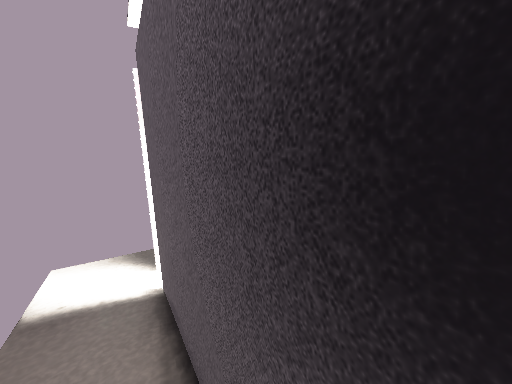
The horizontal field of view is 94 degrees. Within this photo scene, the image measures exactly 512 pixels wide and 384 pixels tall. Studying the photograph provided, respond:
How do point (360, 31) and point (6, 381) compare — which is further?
point (6, 381)

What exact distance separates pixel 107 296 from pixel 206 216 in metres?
2.278

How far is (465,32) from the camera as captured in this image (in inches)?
8.15

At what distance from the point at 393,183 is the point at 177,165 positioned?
114.3 cm

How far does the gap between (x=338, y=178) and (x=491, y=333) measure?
21.7cm

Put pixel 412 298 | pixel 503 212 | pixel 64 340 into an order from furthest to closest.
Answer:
pixel 64 340
pixel 412 298
pixel 503 212

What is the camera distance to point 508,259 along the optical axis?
20.0 centimetres

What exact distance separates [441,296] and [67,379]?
216.2 centimetres

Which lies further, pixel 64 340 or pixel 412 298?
pixel 64 340

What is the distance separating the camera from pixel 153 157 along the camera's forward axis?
6.675 ft

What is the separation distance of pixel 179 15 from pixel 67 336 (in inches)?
94.63

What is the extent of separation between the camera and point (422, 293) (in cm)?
26.3

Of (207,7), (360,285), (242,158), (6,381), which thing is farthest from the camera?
(6,381)

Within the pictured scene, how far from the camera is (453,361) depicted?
0.802 ft

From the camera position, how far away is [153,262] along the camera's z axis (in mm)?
3283

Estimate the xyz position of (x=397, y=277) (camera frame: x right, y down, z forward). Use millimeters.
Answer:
(168, 102, 286)

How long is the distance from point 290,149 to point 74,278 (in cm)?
357.5

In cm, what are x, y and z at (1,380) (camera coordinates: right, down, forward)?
(-163.0, 120.7, 153.7)

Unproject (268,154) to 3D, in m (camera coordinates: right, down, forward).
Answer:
(0.026, -0.078, 0.496)

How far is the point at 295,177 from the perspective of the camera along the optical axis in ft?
1.408

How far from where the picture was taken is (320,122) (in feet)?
1.190

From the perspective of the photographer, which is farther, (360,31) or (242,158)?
(242,158)

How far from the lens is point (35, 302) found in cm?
244.4
